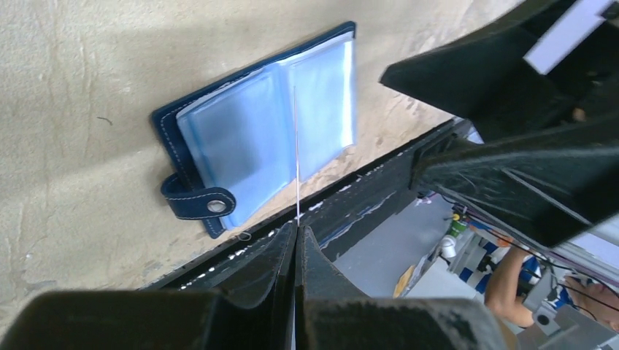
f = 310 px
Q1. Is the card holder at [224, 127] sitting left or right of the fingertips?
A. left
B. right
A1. A

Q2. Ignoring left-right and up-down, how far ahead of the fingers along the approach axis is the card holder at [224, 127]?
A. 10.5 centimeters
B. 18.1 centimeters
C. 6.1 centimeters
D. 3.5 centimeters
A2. C

